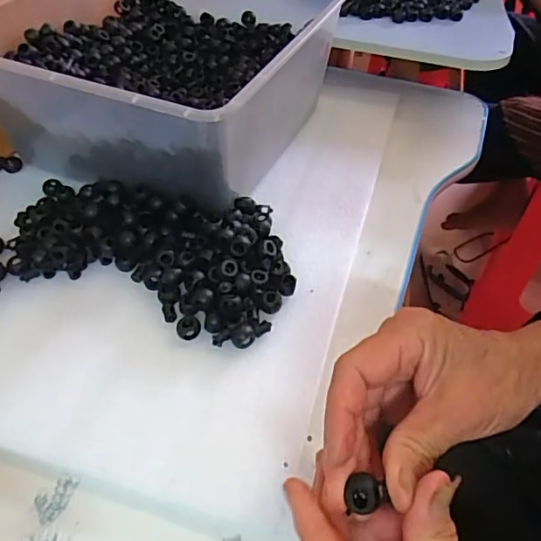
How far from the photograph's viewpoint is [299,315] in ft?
1.39

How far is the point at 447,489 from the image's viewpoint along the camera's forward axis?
0.789ft

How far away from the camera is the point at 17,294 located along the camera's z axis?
44.3 cm

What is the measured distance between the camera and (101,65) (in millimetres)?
545

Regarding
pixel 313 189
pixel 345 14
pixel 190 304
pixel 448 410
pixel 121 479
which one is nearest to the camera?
pixel 448 410

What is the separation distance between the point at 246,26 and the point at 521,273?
0.70 metres

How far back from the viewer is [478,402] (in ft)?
0.87

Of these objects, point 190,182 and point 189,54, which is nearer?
point 190,182

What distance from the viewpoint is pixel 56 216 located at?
1.566 ft

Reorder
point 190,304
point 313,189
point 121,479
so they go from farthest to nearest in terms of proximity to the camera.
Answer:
point 313,189 > point 190,304 > point 121,479

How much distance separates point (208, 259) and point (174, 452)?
5.78 inches

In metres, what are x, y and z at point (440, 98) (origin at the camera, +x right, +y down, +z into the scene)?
(0.224, -0.227, 0.654)

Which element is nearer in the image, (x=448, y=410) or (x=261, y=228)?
(x=448, y=410)

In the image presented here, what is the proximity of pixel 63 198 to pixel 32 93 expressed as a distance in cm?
10.5

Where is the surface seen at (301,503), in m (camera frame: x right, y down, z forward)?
(0.015, 0.108, 0.262)

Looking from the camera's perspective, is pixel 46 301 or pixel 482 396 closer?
pixel 482 396

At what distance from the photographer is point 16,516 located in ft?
1.14

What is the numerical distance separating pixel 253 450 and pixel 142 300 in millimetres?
153

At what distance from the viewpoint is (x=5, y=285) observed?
44.5 cm

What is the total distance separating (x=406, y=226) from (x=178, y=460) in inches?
11.43

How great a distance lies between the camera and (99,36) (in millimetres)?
572

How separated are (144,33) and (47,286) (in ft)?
1.10

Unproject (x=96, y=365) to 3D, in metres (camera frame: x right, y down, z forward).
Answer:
(-0.127, 0.067, 0.407)
